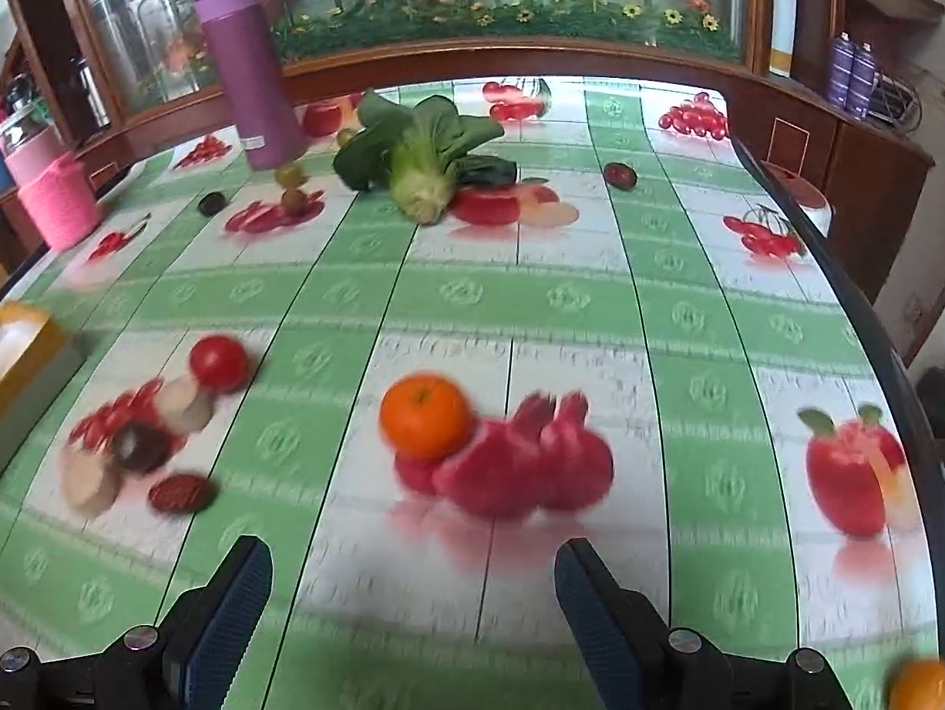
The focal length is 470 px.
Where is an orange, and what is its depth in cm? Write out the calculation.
Pixel: (426, 420)
Edges: (385, 437), (464, 397)
Apparent span = √((464 − 385)² + (437 − 397)²) = 89 px
Actual span ≈ 3.4 cm
Depth = focal length × actual span ÷ apparent span = 470 × 3.4 ÷ 89 = 18.0 cm
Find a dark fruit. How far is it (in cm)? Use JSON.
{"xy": [619, 176], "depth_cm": 29.6}
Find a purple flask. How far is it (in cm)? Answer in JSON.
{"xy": [247, 36], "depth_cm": 30.8}
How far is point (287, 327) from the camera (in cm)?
25.4
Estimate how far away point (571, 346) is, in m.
0.22
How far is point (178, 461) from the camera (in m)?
0.21
